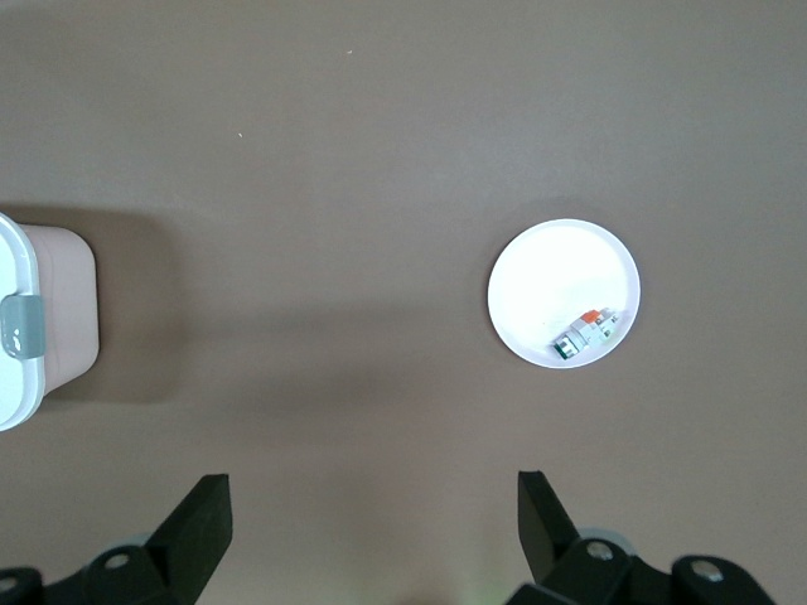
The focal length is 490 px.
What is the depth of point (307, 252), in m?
0.619
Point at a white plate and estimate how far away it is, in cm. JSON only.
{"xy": [568, 267], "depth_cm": 60.0}
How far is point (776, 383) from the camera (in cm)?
61.5
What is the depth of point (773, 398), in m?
0.618
